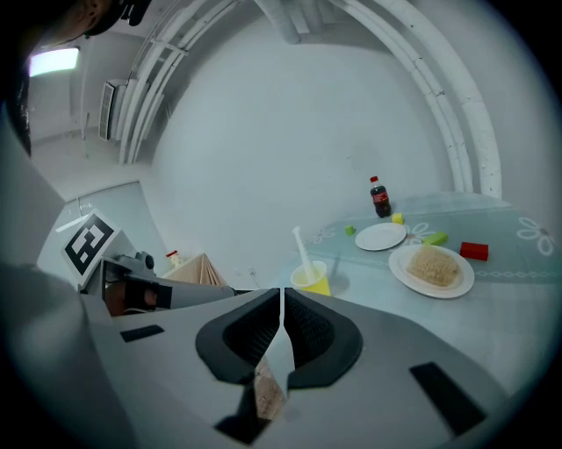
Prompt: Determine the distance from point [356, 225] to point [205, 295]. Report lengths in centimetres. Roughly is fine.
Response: 56 centimetres.

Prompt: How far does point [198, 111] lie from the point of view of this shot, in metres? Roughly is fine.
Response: 0.96 metres.

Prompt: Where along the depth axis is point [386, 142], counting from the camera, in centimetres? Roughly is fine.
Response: 57 centimetres.

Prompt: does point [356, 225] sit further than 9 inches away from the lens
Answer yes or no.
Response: Yes.

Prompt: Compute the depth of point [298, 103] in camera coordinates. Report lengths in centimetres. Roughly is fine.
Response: 67 centimetres.

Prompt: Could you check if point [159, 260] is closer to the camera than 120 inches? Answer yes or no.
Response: Yes.

